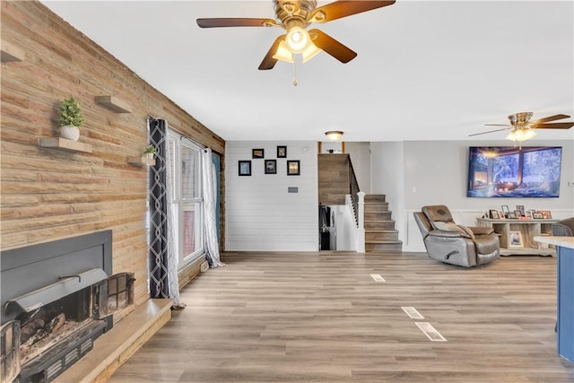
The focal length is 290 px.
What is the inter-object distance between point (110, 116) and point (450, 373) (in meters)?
3.39

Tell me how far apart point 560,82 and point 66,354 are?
4868 millimetres

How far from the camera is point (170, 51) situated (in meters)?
2.34

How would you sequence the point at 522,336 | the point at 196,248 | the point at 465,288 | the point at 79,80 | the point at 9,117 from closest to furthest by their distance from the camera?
the point at 9,117
the point at 79,80
the point at 522,336
the point at 465,288
the point at 196,248

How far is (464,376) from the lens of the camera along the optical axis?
2121 millimetres

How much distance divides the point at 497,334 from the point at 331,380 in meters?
1.78

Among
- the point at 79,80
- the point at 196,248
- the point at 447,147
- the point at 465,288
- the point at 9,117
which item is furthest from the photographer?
the point at 447,147

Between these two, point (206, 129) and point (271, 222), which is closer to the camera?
point (206, 129)

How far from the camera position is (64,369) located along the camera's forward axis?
1.82 metres

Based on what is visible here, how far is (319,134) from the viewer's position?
18.6 ft

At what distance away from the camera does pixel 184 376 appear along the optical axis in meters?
2.12

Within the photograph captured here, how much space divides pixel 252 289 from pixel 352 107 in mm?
2816

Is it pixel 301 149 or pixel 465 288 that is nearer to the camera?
pixel 465 288

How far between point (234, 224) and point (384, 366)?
4716 mm

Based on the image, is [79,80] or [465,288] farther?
[465,288]

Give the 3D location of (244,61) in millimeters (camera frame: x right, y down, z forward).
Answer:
(-368, -1124, 2508)

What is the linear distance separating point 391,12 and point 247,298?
3273mm

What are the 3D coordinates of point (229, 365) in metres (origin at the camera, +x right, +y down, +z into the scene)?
(-0.45, 1.35, 2.25)

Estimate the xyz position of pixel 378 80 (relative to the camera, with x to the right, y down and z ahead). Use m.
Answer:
(0.93, -1.13, 2.96)

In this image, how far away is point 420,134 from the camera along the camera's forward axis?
5.80 m

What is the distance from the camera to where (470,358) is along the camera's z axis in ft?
7.70

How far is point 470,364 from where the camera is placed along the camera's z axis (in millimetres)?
2264

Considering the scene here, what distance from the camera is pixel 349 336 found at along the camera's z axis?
2.67m
